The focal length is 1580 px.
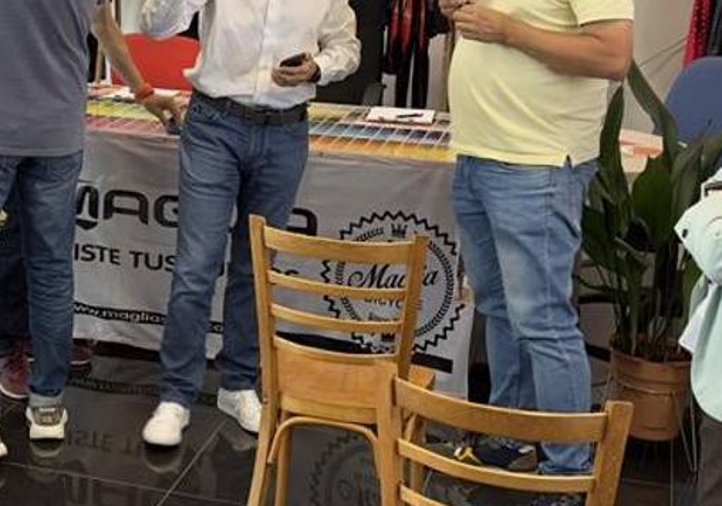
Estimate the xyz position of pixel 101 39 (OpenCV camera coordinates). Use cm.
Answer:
(-73, -61, 444)

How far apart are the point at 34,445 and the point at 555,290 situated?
1489 millimetres

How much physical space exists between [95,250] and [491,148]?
1.70m

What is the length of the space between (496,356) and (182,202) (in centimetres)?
97

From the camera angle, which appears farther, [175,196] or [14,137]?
[175,196]

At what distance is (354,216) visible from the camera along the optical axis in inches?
189

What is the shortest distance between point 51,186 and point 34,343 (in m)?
0.44

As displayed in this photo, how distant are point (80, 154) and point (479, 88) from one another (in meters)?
1.10

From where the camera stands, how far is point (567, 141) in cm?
378

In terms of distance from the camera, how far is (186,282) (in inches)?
171

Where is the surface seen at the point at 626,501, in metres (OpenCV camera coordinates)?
(0.70, 0.66, 4.25)

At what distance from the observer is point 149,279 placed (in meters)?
5.01

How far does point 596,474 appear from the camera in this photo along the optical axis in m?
2.36

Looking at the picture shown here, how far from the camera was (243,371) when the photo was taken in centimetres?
450

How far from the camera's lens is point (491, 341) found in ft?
13.5

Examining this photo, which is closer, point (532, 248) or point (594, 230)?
point (532, 248)

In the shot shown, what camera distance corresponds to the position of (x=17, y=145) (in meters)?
3.98

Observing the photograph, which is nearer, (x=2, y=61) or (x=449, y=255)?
(x=2, y=61)

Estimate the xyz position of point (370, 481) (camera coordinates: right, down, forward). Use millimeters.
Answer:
(24, 612, 4250)

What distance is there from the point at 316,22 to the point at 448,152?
68cm

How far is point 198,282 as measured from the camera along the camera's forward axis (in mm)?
4334
